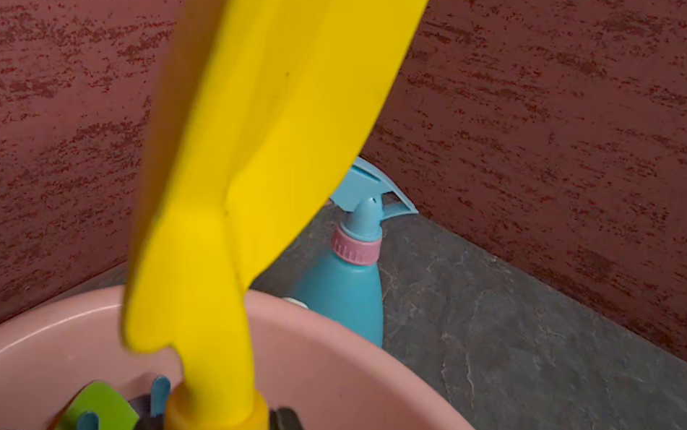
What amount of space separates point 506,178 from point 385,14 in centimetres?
59.1

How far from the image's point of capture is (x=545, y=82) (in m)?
0.601

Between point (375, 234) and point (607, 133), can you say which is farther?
point (607, 133)

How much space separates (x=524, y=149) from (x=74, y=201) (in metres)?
0.504

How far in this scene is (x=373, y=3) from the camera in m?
0.088

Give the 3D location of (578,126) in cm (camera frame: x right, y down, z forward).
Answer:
(24.0, -9.4, 60.1)

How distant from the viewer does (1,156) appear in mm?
310

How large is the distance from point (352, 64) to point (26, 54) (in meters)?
0.307

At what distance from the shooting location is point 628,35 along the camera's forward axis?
0.552 metres

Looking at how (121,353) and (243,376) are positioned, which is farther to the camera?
(121,353)

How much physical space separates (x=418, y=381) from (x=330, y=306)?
0.441 feet

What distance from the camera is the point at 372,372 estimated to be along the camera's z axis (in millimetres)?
203

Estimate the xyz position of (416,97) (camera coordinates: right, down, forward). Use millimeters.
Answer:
(89, -146, 675)

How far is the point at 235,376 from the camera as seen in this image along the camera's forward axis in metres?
0.076

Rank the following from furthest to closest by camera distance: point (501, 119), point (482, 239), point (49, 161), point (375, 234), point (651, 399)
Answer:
point (482, 239), point (501, 119), point (651, 399), point (49, 161), point (375, 234)

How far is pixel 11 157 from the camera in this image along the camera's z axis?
1.041 ft

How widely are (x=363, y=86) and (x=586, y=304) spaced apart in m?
0.635

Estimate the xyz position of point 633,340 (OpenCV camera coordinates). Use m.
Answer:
(0.279, 0.113, 0.604)

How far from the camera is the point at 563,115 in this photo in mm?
604

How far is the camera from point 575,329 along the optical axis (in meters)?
0.590

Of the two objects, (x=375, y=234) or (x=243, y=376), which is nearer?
(x=243, y=376)

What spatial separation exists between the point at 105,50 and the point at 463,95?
1.450ft

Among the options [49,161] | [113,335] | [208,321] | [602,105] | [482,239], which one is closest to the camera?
[208,321]
